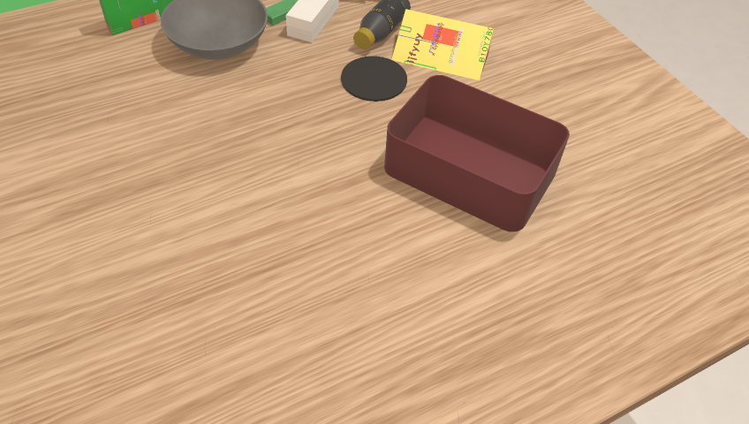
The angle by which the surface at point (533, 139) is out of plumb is 0 deg.
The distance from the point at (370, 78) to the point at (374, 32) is 7.8 centimeters.
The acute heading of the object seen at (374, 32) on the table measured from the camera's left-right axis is 60 deg.
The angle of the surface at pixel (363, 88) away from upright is 90 deg.
